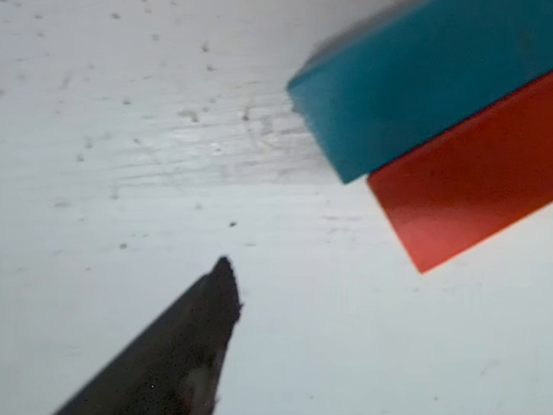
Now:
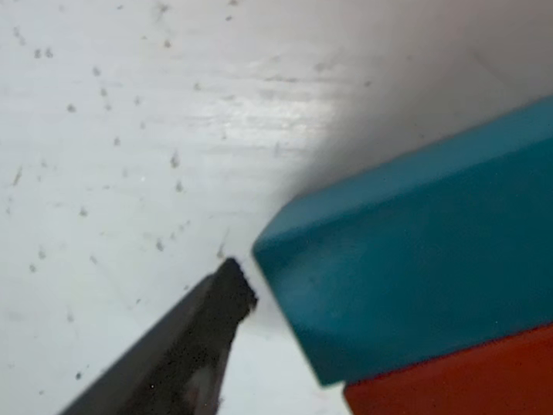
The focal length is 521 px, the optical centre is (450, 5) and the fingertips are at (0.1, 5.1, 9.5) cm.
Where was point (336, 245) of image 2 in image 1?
[348, 73]
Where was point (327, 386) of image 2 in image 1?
[350, 182]
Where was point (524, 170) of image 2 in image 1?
out of view
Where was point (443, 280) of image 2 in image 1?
[422, 81]
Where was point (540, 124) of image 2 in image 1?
out of view
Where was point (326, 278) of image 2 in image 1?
[343, 97]
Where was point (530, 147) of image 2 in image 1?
out of view
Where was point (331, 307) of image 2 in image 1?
[349, 119]
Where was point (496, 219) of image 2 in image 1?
[454, 32]
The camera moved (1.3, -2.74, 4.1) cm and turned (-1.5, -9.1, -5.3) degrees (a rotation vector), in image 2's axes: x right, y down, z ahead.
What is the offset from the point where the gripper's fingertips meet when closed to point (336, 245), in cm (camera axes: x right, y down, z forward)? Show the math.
Match in image 1: (348, 73)
Lens distortion: small
With the camera's turn undone = (348, 73) rotated by (1.5, 9.1, 5.3) degrees = (427, 52)
Parallax in y = 52 - 245 = -193 px
Pixels from centre = 52 - 5 = 47 px
Depth = (focal length · move down - pixels from centre · move ahead) / parallax = (521 · (-2.74) - 47 · 4.1) / (-193) = (-1427.54 - 192.7) / (-193) = -1620.24 / (-193) = 8.4 cm
Right of the camera ≈ -1.8 cm
Down from the camera ≈ 3.6 cm
Offset = (right, down, depth) - fingertips = (-1.8, 3.6, 8.4) - (0.1, 5.1, 9.5) = (-1.9, -1.5, -1.1) cm
Between the fingers? maybe
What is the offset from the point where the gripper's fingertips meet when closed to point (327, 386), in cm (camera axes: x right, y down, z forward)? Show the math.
Match in image 1: (350, 182)
Lens distortion: small
With the camera's turn undone = (350, 182) rotated by (1.5, 9.1, 5.3) degrees = (420, 158)
Parallax in y = 158 - 386 = -228 px
Pixels from centre = 158 - 5 = 153 px
Depth = (focal length · move down - pixels from centre · move ahead) / parallax = (521 · (-2.74) - 153 · 4.1) / (-228) = (-1427.54 - 627.3) / (-228) = -2054.84 / (-228) = 9.0 cm
Right of the camera ≈ -2.2 cm
Down from the camera ≈ 6.2 cm
Offset = (right, down, depth) - fingertips = (-2.2, 6.2, 9.0) - (0.1, 5.1, 9.5) = (-2.3, 1.1, -0.5) cm
Between the fingers? maybe
